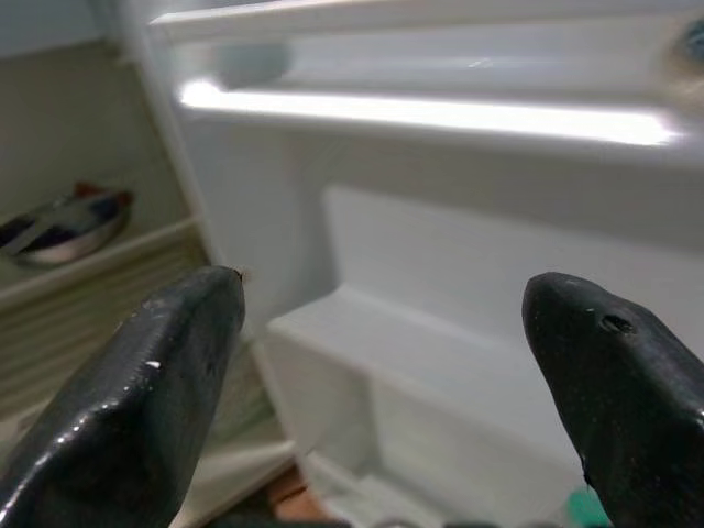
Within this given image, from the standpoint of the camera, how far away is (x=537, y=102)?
18.8 centimetres

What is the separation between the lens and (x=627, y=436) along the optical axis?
0.07m

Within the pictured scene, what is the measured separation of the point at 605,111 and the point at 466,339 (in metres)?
0.23

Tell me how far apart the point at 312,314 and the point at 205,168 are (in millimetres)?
161

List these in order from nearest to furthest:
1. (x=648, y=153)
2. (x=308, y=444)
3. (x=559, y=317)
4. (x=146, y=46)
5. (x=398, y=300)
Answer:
(x=559, y=317)
(x=648, y=153)
(x=146, y=46)
(x=398, y=300)
(x=308, y=444)

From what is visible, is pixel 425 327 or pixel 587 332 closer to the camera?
pixel 587 332

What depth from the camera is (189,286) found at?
8.0cm

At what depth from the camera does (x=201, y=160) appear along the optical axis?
0.33 meters

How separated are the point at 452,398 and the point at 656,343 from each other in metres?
0.27

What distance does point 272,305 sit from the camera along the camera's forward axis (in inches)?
15.74

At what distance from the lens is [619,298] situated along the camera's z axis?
3.07 inches

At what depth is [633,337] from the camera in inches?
2.66

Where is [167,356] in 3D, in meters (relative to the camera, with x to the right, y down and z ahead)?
(-0.027, 0.013, 0.064)

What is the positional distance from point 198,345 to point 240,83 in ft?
0.89

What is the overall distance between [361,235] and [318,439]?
0.27 meters

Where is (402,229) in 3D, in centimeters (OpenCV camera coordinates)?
(3.8, -2.7, 35.6)

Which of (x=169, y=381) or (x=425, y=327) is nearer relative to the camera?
(x=169, y=381)

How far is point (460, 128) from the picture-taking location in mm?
202

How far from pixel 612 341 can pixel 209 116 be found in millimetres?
297

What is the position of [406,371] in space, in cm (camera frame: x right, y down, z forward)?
(4.1, 8.5, 34.9)

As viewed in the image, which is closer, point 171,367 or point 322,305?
point 171,367

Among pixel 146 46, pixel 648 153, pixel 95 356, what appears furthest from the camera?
pixel 146 46

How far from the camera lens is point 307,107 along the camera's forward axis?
25.7cm
